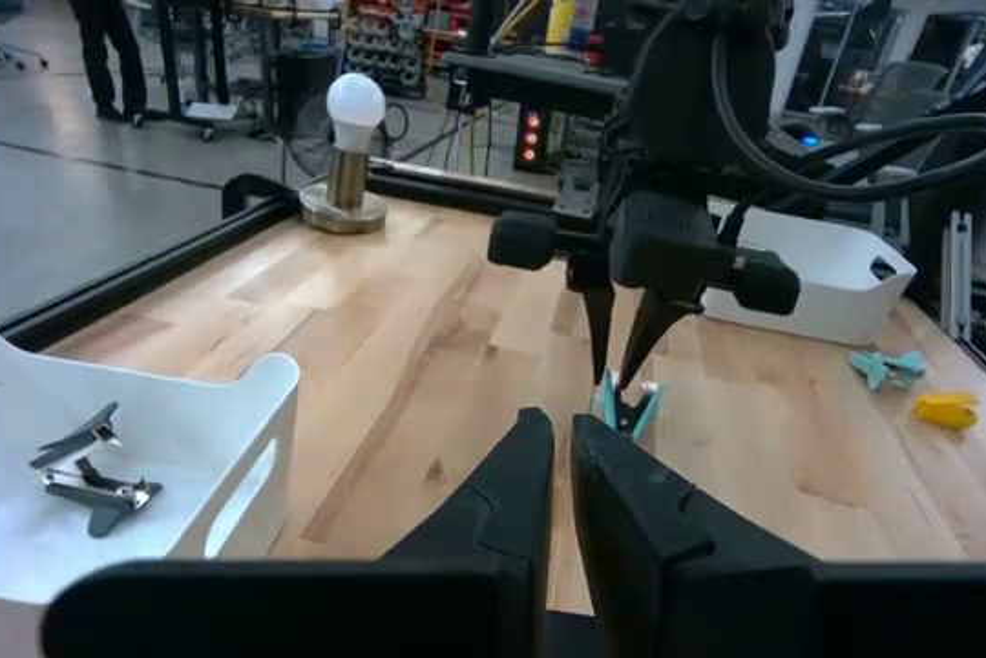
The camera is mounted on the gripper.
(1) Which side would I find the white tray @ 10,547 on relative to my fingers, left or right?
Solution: Left
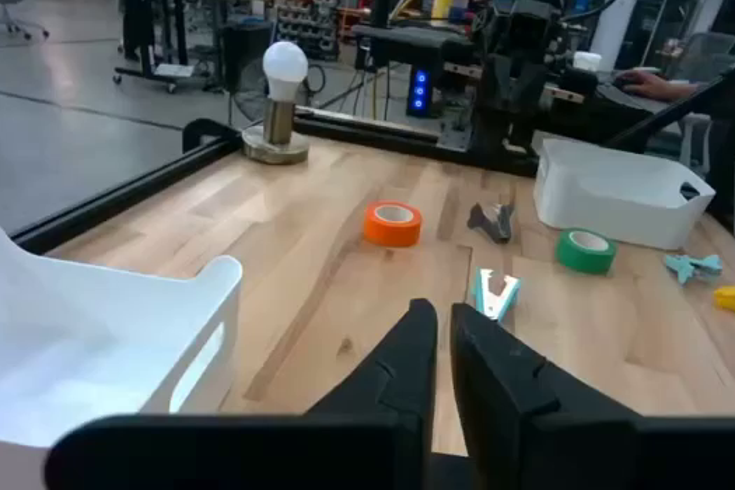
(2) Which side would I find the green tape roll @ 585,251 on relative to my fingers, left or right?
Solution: Right
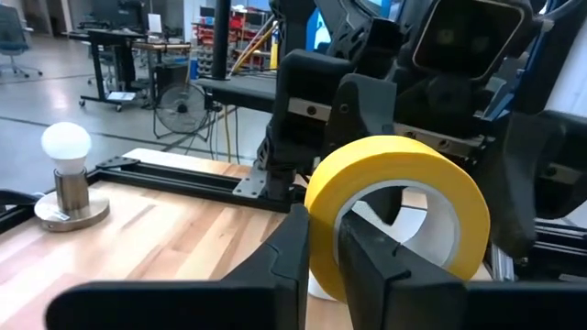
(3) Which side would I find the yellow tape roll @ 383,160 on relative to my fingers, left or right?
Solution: Right
